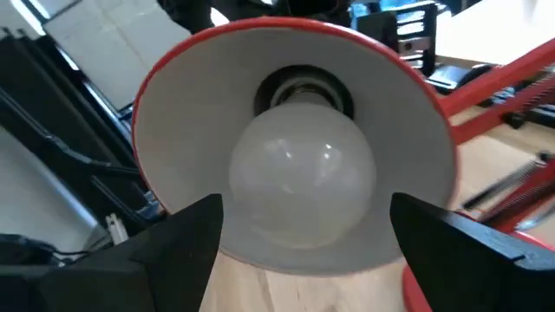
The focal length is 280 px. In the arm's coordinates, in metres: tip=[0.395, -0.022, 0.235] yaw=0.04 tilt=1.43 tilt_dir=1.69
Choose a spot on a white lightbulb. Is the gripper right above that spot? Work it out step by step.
White lightbulb: at (303, 181)
Going straight down, the gripper lands at: (308, 204)
Offset right in the picture: about 0.003 m
Offset up in the picture: about -0.004 m
Picture right, in the arm's axes = (cos(yaw), sin(yaw)) = (cos(0.04), sin(0.04)) = (0.999, 0.040)
Picture up, in the arm's axes = (-sin(yaw), cos(yaw)) = (-0.040, 0.999)
Move = offset right * picture right + offset up * picture up = 0.003 * (0.999, 0.040) + (-0.004) * (-0.040, 0.999) = (0.003, -0.004) m
Target = tip + move = (0.395, -0.022) + (0.003, -0.004) = (0.398, -0.026) m
Length of the move = sqrt(0.003^2 + (-0.004)^2) = 0.005 m
Lined up (within 0.02 m)? 0.005 < 0.02, so yes
